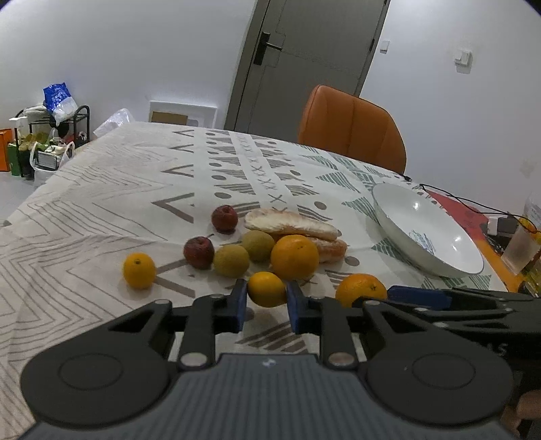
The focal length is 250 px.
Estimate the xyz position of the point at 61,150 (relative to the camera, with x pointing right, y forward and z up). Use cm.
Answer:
(-121.7, 105.4, 44.6)

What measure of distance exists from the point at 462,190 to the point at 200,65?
1.604 m

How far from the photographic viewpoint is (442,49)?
0.819 metres

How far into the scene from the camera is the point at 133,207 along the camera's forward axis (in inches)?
8.52

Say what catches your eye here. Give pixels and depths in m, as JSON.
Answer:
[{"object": "small yellow citrus", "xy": [267, 288], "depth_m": 0.139}, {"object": "small orange", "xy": [139, 271], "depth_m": 0.149}, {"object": "patterned table", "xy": [101, 190], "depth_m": 0.225}]

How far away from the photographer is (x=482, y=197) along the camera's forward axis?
745 millimetres

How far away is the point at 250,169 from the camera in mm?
356

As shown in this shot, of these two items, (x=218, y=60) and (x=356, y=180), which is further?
(x=218, y=60)

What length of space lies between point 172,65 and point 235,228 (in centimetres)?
155.9

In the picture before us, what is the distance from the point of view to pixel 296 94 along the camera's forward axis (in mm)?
1544

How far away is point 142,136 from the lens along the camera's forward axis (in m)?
0.371

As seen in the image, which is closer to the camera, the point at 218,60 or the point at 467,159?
the point at 467,159

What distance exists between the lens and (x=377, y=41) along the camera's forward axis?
1.322 metres

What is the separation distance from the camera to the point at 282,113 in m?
1.611

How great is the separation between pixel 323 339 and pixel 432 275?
10.77 inches

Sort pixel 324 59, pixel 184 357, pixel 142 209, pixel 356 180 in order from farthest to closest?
1. pixel 324 59
2. pixel 356 180
3. pixel 142 209
4. pixel 184 357

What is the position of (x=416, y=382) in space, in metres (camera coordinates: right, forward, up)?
(0.036, 0.044, -0.038)

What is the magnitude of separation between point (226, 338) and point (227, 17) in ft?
5.575
